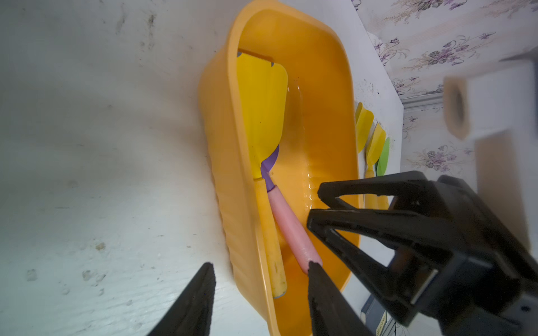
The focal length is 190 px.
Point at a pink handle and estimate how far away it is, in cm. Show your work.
Location: (294, 232)
Edge pixels: (283, 234), (301, 224)
Apparent size = sqrt((301 - 283)^2 + (234 - 224)^2) = 21 px
Physical size ≈ 2.2 cm
Distance from the camera = focal length * physical size / apparent size = 190 * 2.2 / 21 = 19.9 cm
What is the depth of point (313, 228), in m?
0.151
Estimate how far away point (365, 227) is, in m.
0.126
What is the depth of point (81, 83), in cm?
10.7
